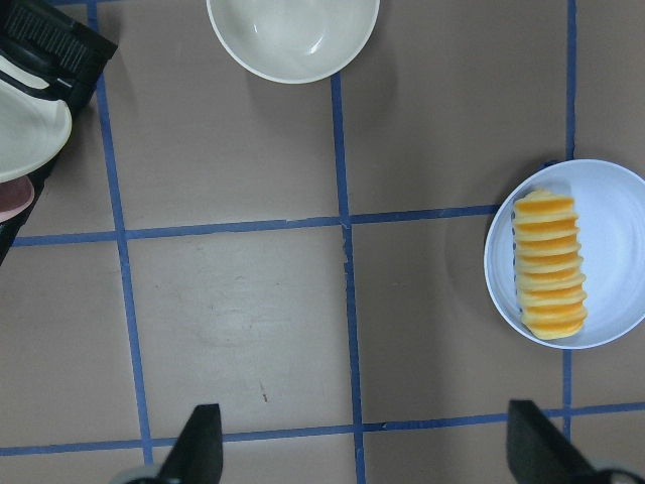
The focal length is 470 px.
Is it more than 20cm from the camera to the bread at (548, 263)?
yep
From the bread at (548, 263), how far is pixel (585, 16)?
25.4cm
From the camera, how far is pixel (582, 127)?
48.9cm
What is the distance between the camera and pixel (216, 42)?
46.9cm
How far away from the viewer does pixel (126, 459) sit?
53.3cm
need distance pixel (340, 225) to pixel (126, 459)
36.2cm
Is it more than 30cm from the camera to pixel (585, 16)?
yep
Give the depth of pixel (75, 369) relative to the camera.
51.6cm
